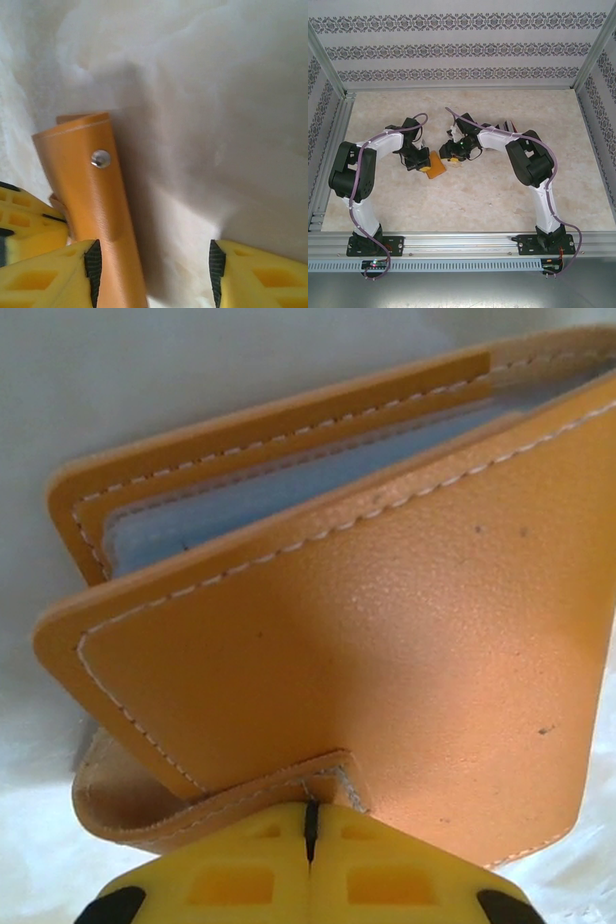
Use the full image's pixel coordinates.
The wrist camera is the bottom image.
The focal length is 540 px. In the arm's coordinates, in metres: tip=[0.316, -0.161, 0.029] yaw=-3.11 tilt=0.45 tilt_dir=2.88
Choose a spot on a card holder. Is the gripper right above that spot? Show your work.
Card holder: at (397, 606)
Going straight down, the gripper lands at: (275, 764)
Gap right in the picture ≈ 0.009 m
Gap up in the picture ≈ 0.046 m
Picture right, in the arm's axes = (cos(yaw), sin(yaw)) = (cos(-3.11), sin(-3.11)) = (-1.000, -0.032)
Picture up, in the arm's axes = (-sin(yaw), cos(yaw)) = (0.032, -1.000)
Move = gap right × picture right + gap up × picture up = 0.009 × (-1.000, -0.032) + 0.046 × (0.032, -1.000) = (-0.008, -0.046) m
New position = tip + move = (0.316, -0.161) + (-0.008, -0.046) = (0.308, -0.207) m
Distance to move = √((-0.008)² + (-0.046)²) = 0.047 m
Lined up (within 0.02 m)? 0.047 ≥ 0.02, so no
